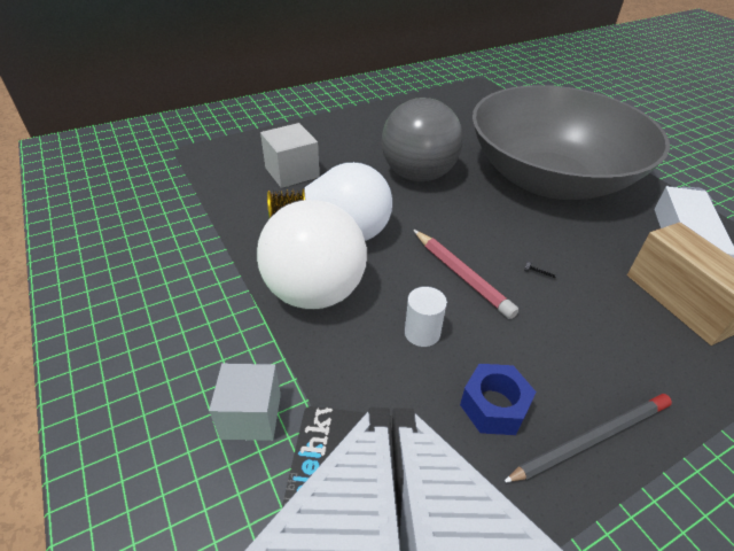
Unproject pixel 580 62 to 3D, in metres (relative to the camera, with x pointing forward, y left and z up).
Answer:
(0.629, -0.271, 0.269)

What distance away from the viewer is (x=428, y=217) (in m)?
0.391

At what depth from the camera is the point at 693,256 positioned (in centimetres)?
30.2

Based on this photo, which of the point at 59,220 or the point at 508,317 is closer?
the point at 508,317

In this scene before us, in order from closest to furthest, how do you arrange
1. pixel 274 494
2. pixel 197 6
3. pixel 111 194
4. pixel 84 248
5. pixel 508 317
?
pixel 274 494, pixel 508 317, pixel 84 248, pixel 111 194, pixel 197 6

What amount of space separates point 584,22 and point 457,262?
80.2 cm

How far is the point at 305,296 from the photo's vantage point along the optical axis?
0.934 feet

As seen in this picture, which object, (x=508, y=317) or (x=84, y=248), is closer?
(x=508, y=317)

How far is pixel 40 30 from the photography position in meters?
0.540

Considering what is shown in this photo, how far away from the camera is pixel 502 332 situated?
0.309m

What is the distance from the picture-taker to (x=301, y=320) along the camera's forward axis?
0.312 m

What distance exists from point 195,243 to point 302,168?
109mm

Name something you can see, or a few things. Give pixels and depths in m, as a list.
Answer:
- nut (501, 385): 0.272 m
- ball (311, 254): 0.273 m
- cap (424, 316): 0.280 m
- bolt (538, 270): 0.344 m
- bulb (346, 193): 0.327 m
- pencil (590, 439): 0.251 m

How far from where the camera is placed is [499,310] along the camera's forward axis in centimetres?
31.7

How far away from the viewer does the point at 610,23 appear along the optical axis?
94.4 cm

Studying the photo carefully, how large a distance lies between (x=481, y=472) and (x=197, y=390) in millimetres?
156

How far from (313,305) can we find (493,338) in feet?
0.367

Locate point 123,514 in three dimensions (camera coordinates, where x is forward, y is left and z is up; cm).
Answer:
(22.7, 11.1, -10.9)
